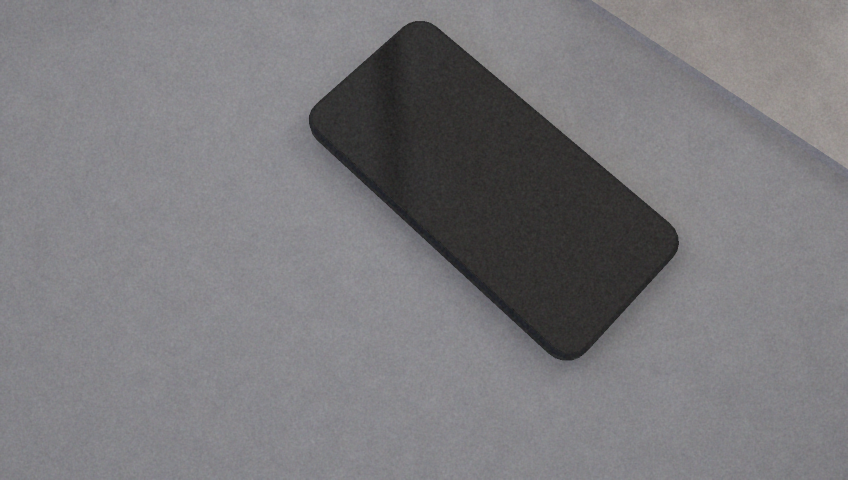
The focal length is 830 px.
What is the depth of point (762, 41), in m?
0.373
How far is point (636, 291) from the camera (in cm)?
33.4
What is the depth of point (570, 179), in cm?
34.9
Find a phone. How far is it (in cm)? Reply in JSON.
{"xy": [495, 188], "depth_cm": 34.8}
